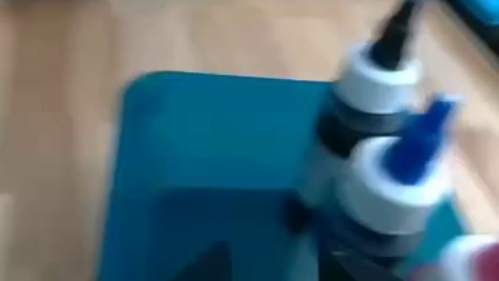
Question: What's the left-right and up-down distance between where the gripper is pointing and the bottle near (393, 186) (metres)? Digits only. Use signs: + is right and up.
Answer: 0.031, 0.013

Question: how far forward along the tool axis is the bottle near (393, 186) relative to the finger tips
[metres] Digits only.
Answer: 0.014

